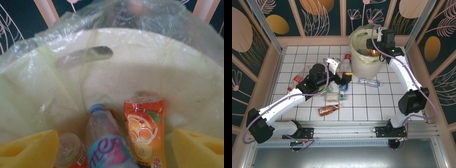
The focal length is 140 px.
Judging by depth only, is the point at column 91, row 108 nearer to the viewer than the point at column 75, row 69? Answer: no
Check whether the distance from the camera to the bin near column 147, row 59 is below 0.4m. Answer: yes
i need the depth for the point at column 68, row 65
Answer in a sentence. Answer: The distance from the camera to the point at column 68, row 65 is 0.205m.
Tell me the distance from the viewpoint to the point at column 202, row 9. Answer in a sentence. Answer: The point at column 202, row 9 sits 0.285m from the camera.
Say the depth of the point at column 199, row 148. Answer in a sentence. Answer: The range from the camera to the point at column 199, row 148 is 0.065m.
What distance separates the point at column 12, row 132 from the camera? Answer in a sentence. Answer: From the lens, the point at column 12, row 132 is about 0.174m away.
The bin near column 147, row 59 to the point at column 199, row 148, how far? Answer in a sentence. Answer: The direct distance between the bin near column 147, row 59 and the point at column 199, row 148 works out to 0.145m.
